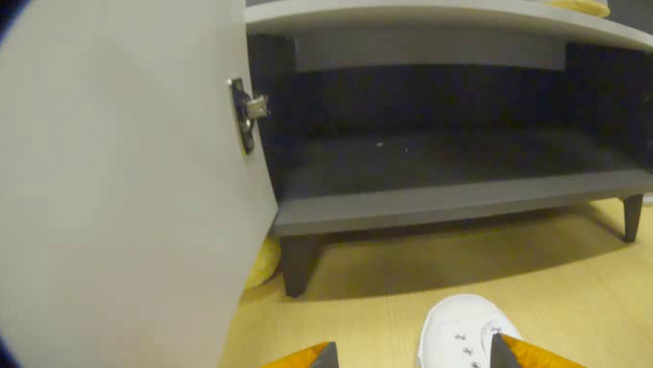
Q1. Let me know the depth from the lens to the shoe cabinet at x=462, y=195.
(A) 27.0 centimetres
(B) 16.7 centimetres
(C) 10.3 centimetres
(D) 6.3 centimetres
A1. A

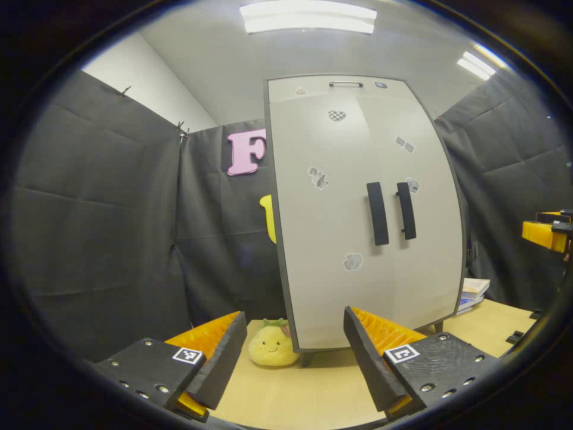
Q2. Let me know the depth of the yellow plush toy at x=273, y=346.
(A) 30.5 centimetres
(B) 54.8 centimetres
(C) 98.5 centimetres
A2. B

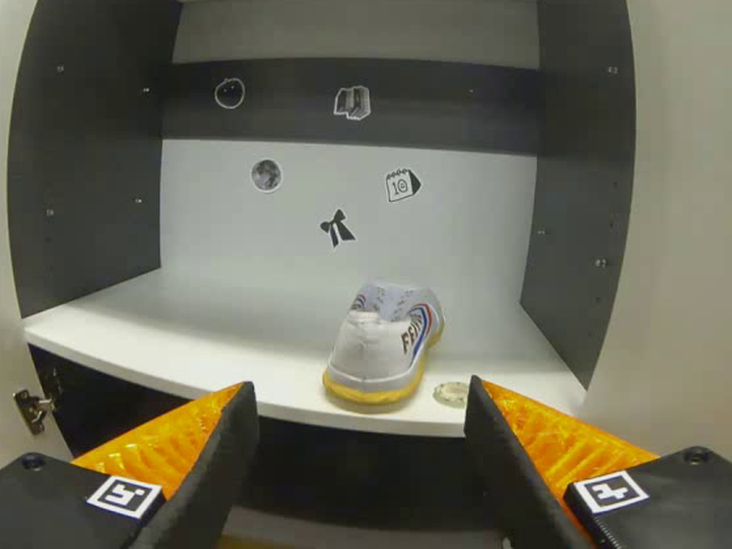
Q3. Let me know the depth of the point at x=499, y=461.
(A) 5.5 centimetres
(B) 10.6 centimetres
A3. B

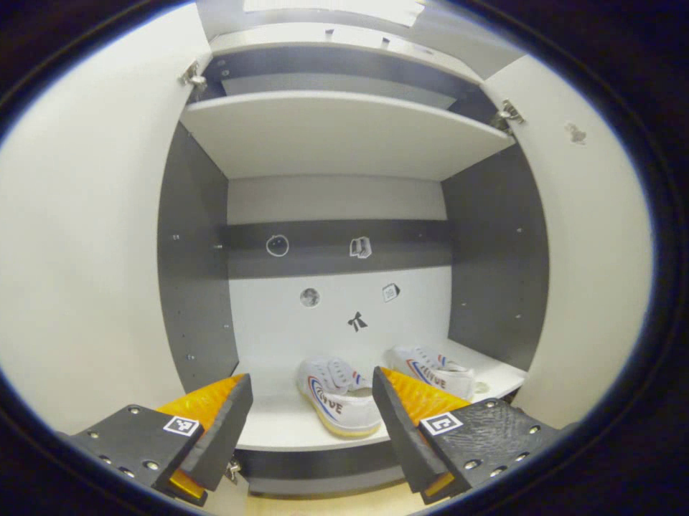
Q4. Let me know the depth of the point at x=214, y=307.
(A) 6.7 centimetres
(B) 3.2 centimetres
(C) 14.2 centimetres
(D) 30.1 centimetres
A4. D

